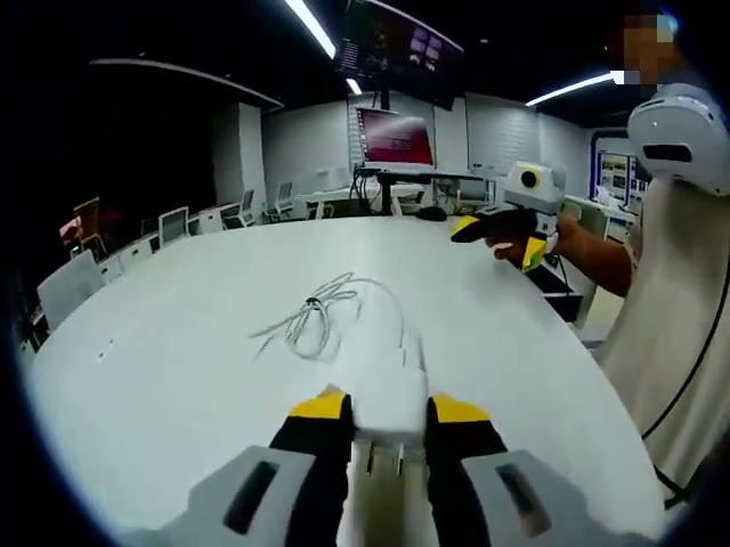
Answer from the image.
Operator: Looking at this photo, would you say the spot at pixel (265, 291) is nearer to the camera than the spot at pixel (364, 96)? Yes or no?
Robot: Yes.
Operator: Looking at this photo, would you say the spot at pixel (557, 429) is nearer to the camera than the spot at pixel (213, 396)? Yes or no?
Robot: Yes.
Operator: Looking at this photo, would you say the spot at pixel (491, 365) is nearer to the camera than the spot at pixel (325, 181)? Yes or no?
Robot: Yes.
